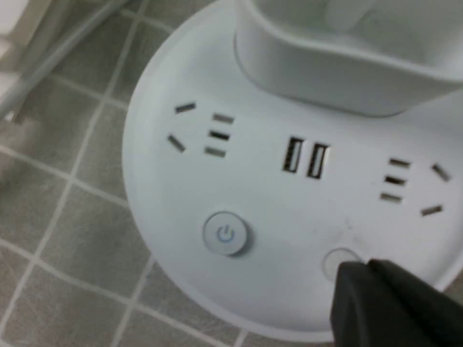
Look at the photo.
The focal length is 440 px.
The button at (224, 227) has a width of 1.5 cm.
The estimated depth of the button at (224, 227) from the camera is 15.3 cm.
